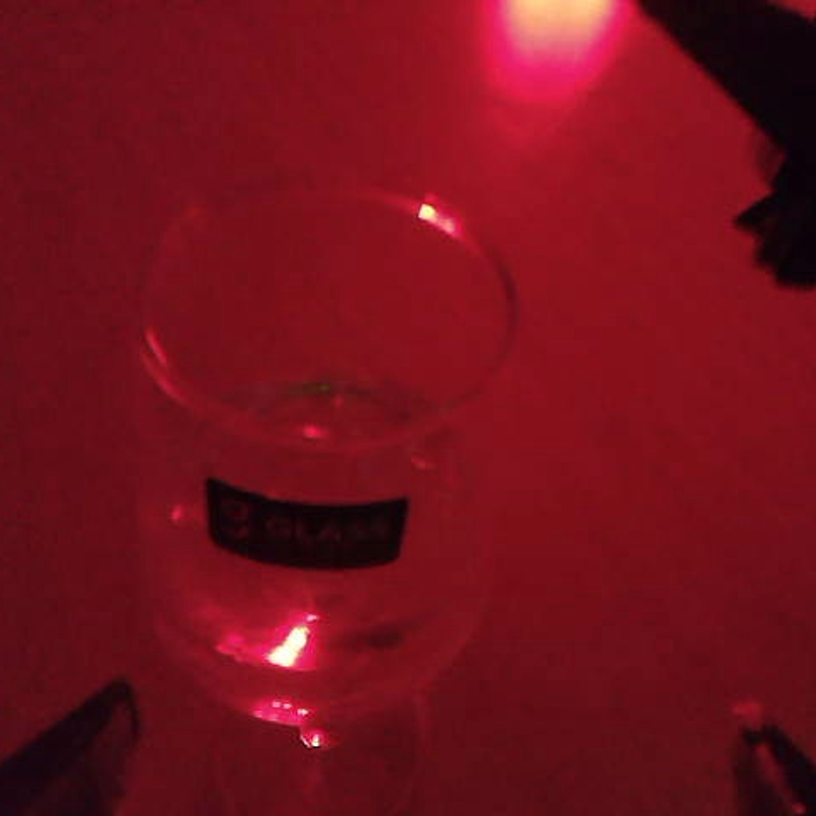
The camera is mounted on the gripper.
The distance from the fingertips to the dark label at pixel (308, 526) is 33 millimeters.
